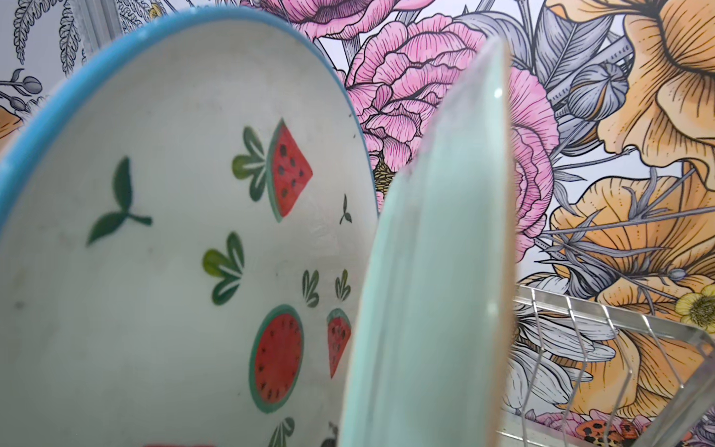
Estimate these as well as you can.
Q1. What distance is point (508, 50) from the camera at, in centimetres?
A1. about 37.2 centimetres

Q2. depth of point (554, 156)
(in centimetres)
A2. about 38.4 centimetres

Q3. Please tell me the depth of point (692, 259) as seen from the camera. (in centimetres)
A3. about 36.1 centimetres

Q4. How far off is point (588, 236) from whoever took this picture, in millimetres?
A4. about 394 millimetres

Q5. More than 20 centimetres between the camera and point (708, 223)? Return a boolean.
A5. true

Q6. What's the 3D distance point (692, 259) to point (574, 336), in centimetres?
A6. about 15.3 centimetres

